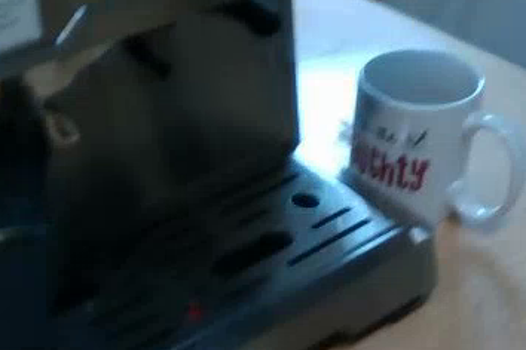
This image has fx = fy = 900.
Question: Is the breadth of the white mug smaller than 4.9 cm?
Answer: No

